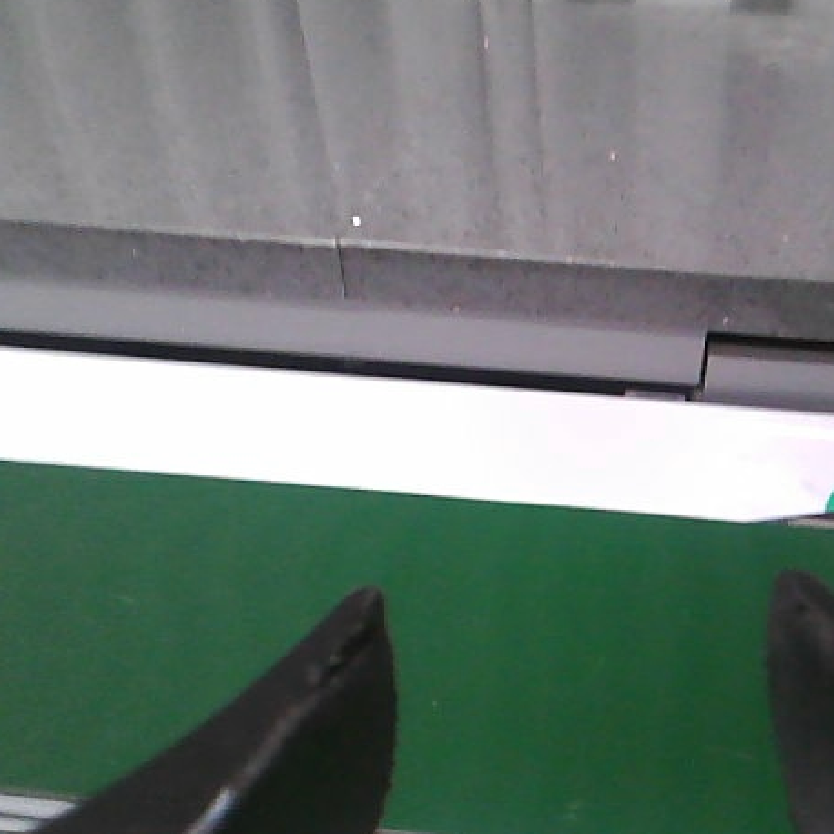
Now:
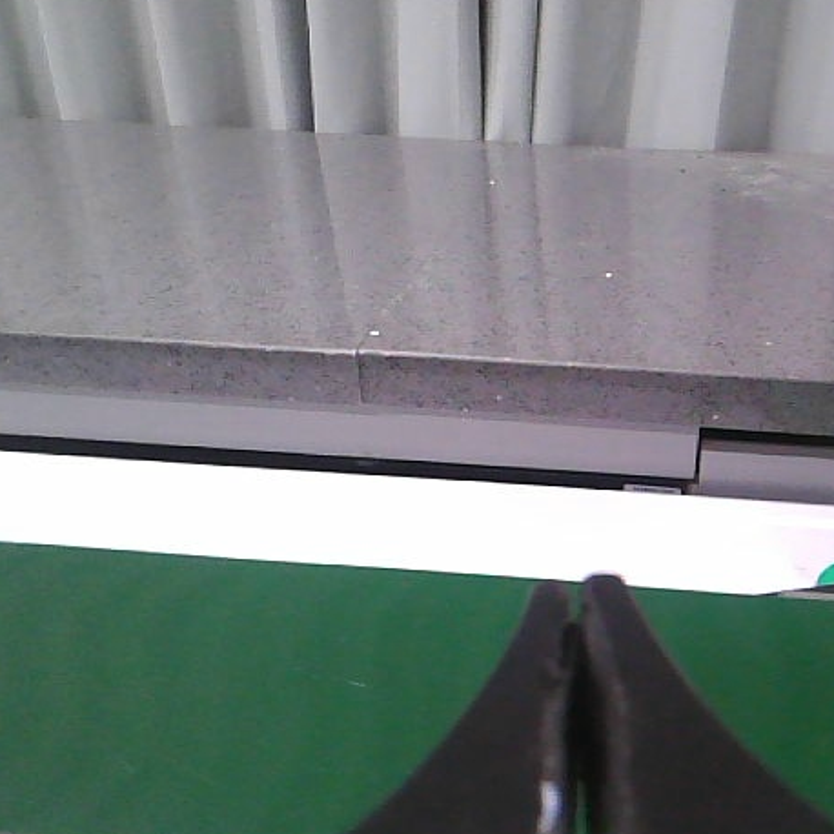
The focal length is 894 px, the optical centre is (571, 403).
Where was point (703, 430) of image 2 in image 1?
[711, 334]
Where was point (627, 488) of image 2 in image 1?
[628, 395]
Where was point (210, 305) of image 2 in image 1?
[177, 185]
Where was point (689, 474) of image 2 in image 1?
[694, 380]
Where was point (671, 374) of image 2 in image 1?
[679, 273]
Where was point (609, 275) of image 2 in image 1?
[613, 156]
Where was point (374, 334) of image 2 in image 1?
[356, 221]
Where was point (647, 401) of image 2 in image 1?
[652, 302]
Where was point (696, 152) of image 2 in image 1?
[710, 10]
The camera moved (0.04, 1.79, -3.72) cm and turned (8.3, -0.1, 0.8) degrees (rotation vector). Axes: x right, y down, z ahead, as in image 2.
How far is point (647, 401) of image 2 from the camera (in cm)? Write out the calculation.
In image 1: (652, 302)
Lens distortion: small
Without the rotation = (652, 302) rotated by (-8.3, 0.1, -0.8) degrees = (653, 431)
Disparity in y = 431 − 401 = 30 px
Pixels from centre = 431 − 403 = 28 px
Depth = (focal length × move down − pixels from centre × move ahead) ÷ disparity = (894 × 1.79 − 28 × (-3.72)) ÷ 30 = (1600.26 − (-104.16)) ÷ 30 = 1704.42 ÷ 30 = 56.8 cm
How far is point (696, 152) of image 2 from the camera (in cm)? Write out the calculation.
In image 1: (710, 10)
Lens distortion: small
Without the rotation = (710, 10) rotated by (-8.3, 0.1, -0.8) degrees = (700, 154)
Disparity in x = 700 − 696 = 4 px, too small to triangulate
Estimated depth ≈ 104.0 cm
